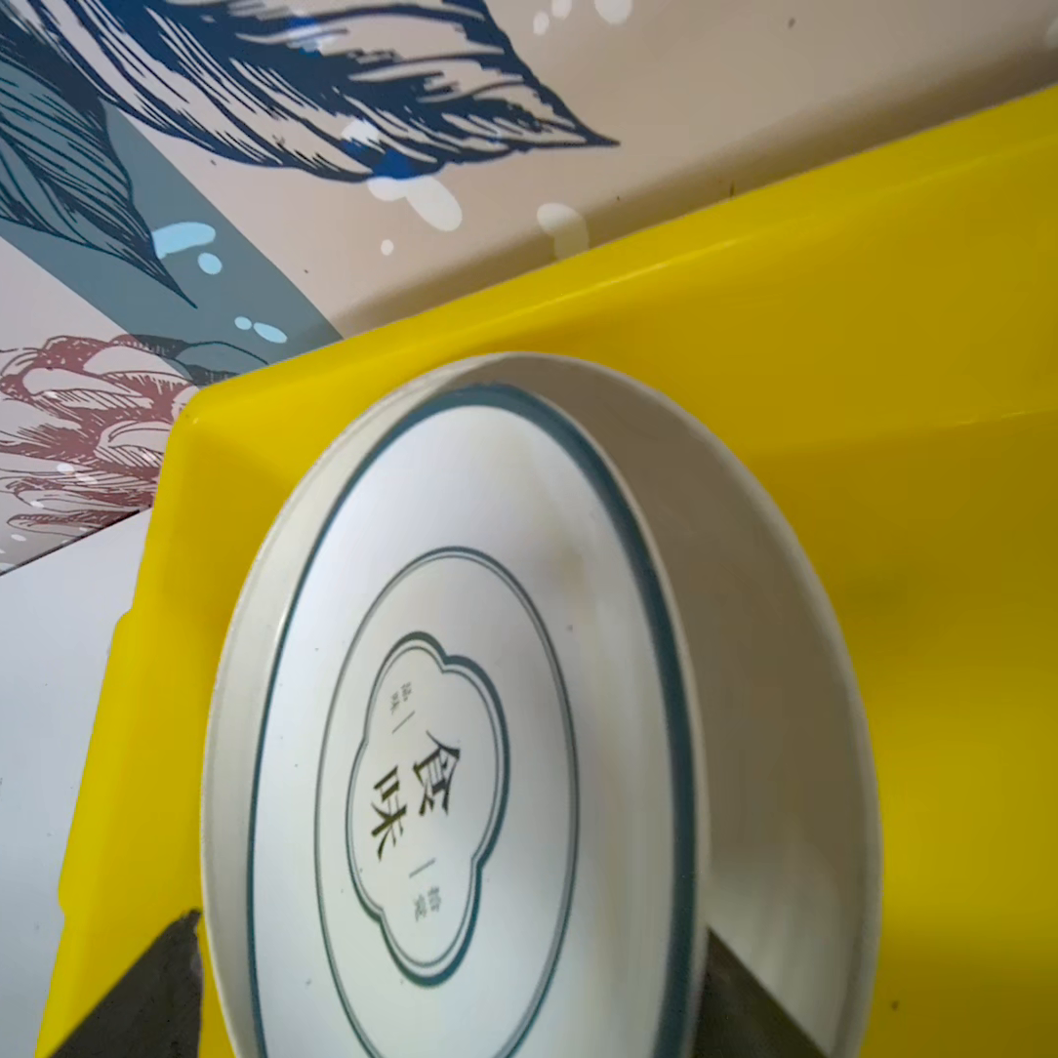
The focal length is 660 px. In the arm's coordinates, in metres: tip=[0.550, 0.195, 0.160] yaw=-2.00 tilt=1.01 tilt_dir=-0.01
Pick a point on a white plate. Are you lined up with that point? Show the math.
White plate: at (533, 583)
Going straight down, the gripper lands at: (528, 937)
Error right in the image ≈ 0.010 m
Error up in the image ≈ 0.060 m
Image right, in the arm's axes = (cos(yaw), sin(yaw)) = (cos(-2.00), sin(-2.00)) = (-0.416, -0.909)
Image up, in the arm's axes = (-sin(yaw), cos(yaw)) = (0.909, -0.416)
Move = error right × image right + error up × image up = 0.010 × (-0.416, -0.909) + 0.060 × (0.909, -0.416) = (0.050, -0.034) m
Goal = tip + move = (0.550, 0.195) + (0.050, -0.034) = (0.600, 0.161) m
Length of the move = √(0.050² + (-0.034)²) = 0.060 m
Lined up (within 0.02 m)? 0.060 ≥ 0.02, so no
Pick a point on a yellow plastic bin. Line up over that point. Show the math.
Yellow plastic bin: at (1021, 339)
Going straight down, the gripper lands at: (528, 937)
Error right in the image ≈ 0.113 m
Error up in the image ≈ 0.122 m
Image right, in the arm's axes = (cos(yaw), sin(yaw)) = (cos(-2.00), sin(-2.00)) = (-0.416, -0.909)
Image up, in the arm's axes = (-sin(yaw), cos(yaw)) = (0.909, -0.416)
Move = error right × image right + error up × image up = 0.113 × (-0.416, -0.909) + 0.122 × (0.909, -0.416) = (0.064, -0.153) m
Goal = tip + move = (0.550, 0.195) + (0.064, -0.153) = (0.614, 0.042) m
Length of the move = √(0.064² + (-0.153)²) = 0.166 m
Lined up before the move (within 0.02 m)? 0.166 ≥ 0.02, so no
